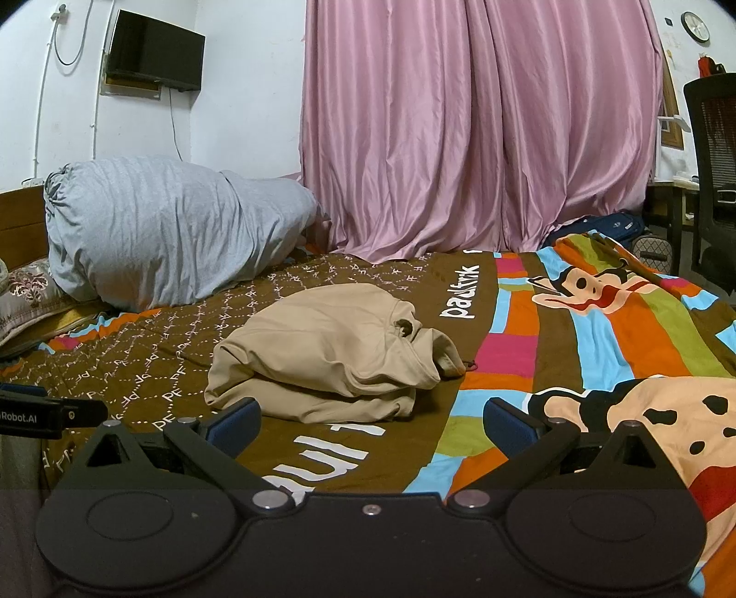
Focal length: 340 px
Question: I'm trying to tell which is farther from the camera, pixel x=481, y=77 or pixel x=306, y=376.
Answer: pixel x=481, y=77

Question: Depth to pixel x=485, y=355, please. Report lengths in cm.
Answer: 47.8 cm

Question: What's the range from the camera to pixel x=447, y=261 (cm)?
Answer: 106.4 cm

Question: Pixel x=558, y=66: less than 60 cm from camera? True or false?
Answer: false

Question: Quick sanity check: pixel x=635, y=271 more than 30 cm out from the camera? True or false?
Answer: true

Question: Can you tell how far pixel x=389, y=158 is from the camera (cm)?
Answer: 118.0 cm

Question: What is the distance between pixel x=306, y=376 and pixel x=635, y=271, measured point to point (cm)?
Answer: 75.4 cm

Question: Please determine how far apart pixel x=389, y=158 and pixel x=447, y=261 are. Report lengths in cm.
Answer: 46.4 cm

